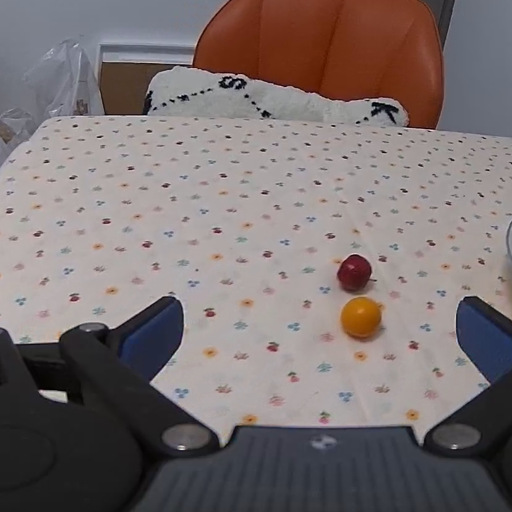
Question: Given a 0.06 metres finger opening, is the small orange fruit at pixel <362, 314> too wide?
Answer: No.

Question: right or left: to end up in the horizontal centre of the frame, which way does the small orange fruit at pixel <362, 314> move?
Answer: left

